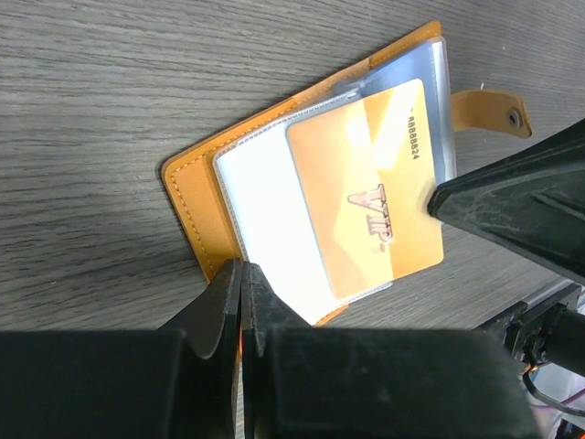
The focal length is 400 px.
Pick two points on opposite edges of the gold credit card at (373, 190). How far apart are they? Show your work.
Real size: about 5.5 cm
Edge pixels: (308, 209), (435, 173)
Size in pixels = sqrt((435 - 308)^2 + (209 - 173)^2) = 132 px
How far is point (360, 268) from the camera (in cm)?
17.2
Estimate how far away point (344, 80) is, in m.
0.160
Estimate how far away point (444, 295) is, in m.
0.280
